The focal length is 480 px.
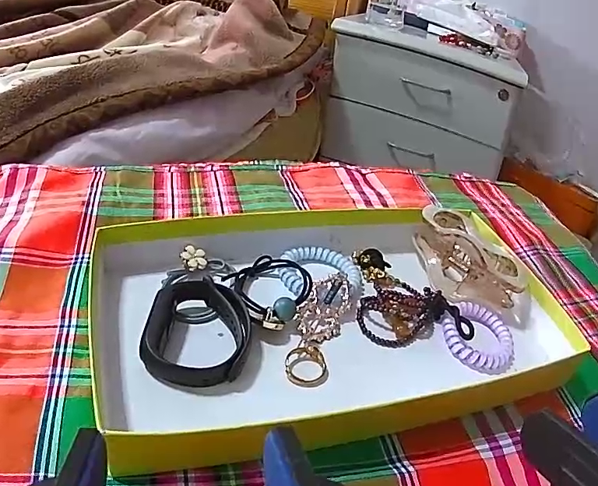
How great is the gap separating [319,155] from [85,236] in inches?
31.57

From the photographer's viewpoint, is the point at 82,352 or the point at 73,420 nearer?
the point at 73,420

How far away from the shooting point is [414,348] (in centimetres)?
27.0

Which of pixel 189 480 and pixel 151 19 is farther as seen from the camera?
pixel 151 19

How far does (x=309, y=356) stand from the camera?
0.820 feet

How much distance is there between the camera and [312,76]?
100.5 centimetres

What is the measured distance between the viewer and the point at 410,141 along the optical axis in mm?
972

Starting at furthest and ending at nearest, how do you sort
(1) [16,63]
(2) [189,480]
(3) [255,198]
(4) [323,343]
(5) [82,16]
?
(5) [82,16] → (1) [16,63] → (3) [255,198] → (4) [323,343] → (2) [189,480]

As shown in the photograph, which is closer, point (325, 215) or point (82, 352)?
point (82, 352)

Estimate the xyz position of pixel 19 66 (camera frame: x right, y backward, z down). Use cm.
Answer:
(-53.9, -81.2, -38.6)

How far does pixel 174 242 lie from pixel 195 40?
32.97 inches

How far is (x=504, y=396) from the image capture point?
240 mm

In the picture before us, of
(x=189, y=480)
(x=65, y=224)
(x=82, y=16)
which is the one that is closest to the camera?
(x=189, y=480)

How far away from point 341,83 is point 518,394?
828 millimetres

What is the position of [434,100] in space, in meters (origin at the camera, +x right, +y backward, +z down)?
(0.282, -0.913, -0.288)

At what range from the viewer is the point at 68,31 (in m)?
0.921

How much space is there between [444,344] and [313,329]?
0.083 m

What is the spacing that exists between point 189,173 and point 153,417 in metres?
0.251

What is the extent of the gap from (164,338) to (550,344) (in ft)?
0.796

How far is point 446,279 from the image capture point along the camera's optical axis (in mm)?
310

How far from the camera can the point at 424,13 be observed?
39.64 inches

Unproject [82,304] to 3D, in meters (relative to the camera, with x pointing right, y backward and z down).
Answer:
(-0.124, -0.255, 0.034)

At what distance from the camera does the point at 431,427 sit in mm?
227
